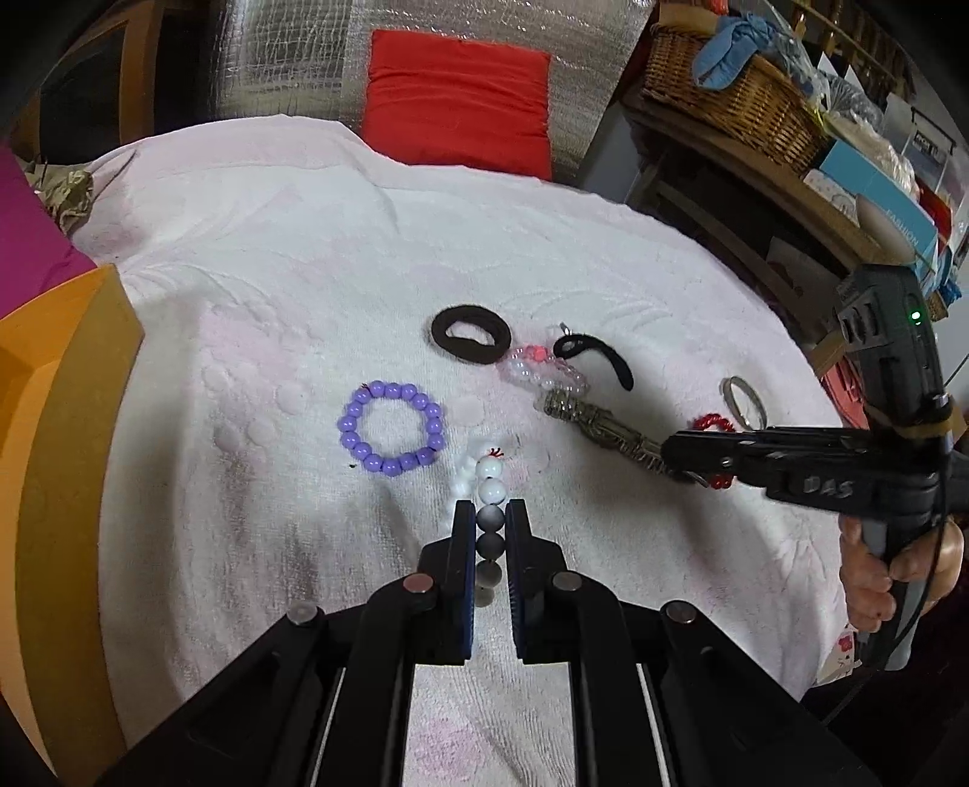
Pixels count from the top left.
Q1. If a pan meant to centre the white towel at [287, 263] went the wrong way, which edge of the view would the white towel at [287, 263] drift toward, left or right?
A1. left

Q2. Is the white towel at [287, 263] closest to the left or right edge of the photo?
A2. left

